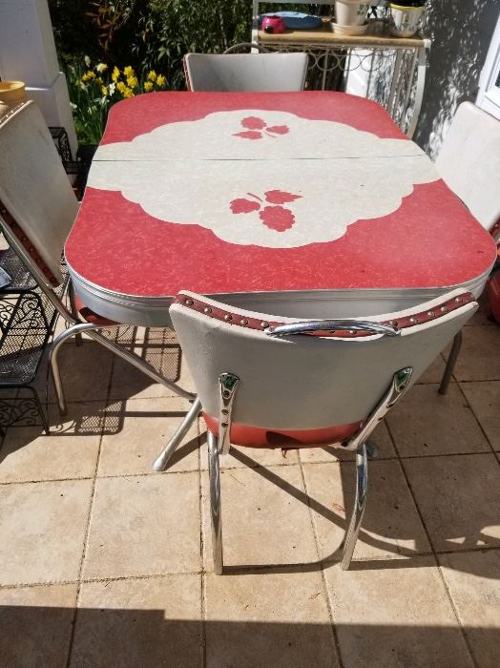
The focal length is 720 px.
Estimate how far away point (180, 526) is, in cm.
158.0
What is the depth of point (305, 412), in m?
1.220
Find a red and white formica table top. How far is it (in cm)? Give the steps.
Position in the image: (264, 202)
Endpoints: (85, 198), (467, 210)
Span in the image = sqrt((467 - 85)**2 + (210 - 198)**2) = 382 px
Actual span ~ 80.0 cm
Depth = focal length * actual span / span in the image = 720 * 80.0 / 382 = 150.8 cm
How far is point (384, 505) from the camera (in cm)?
164.9
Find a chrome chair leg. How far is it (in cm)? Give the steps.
Position in the image: (362, 456)
Endpoints: (343, 569), (402, 368)
Span in the image = sqrt((402 - 343)**2 + (569 - 368)**2) = 209 px
Actual span ~ 38.9 cm
Depth = focal length * actual span / span in the image = 720 * 38.9 / 209 = 134.0 cm
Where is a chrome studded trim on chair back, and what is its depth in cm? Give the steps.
Position in the image: (327, 325)
Endpoints: (173, 302), (473, 300)
Span in the image = sqrt((473 - 173)**2 + (302 - 300)**2) = 300 px
Actual span ~ 43.6 cm
Depth = focal length * actual span / span in the image = 720 * 43.6 / 300 = 104.6 cm
